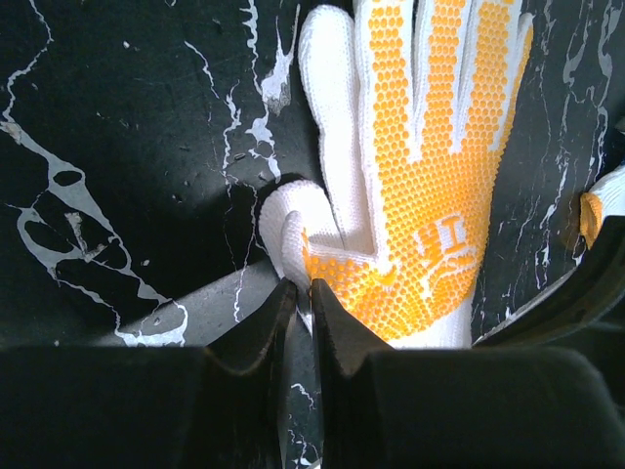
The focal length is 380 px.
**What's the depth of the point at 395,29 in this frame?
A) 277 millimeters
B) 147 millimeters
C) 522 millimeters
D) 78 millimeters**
B

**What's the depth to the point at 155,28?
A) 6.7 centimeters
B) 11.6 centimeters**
B

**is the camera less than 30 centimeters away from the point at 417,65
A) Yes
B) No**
A

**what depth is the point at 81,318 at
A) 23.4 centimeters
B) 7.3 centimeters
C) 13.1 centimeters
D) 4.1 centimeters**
C

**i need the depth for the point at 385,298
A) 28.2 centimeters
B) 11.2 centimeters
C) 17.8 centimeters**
C

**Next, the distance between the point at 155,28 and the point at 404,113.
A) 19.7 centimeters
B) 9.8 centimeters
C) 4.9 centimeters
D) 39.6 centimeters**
B

